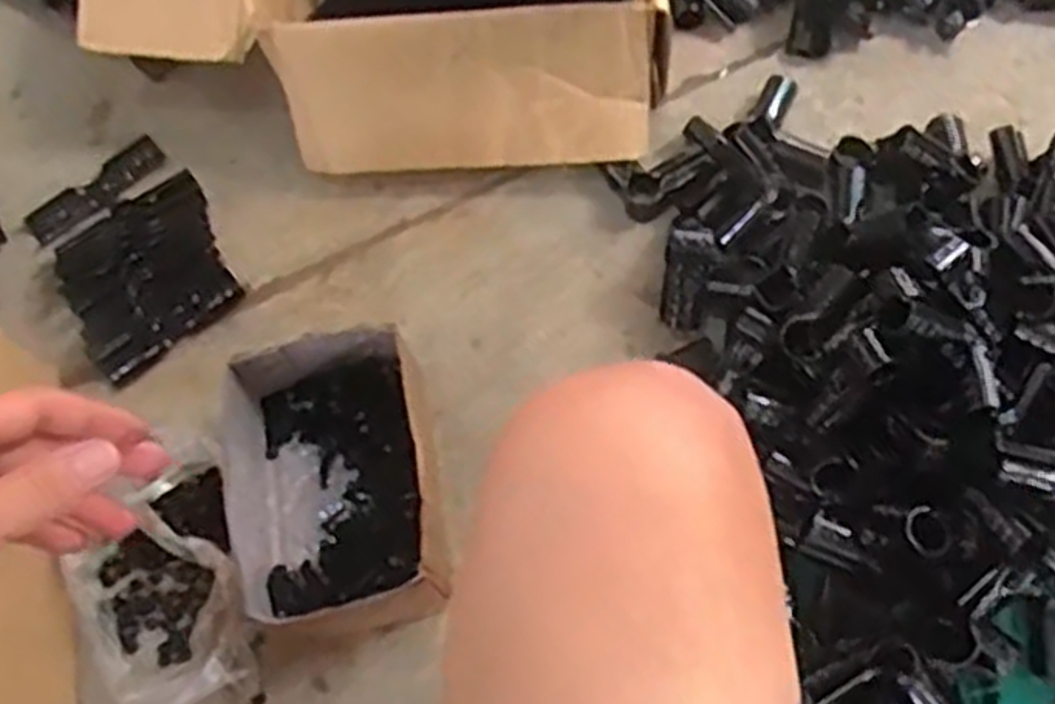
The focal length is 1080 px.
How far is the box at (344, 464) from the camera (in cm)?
80.5
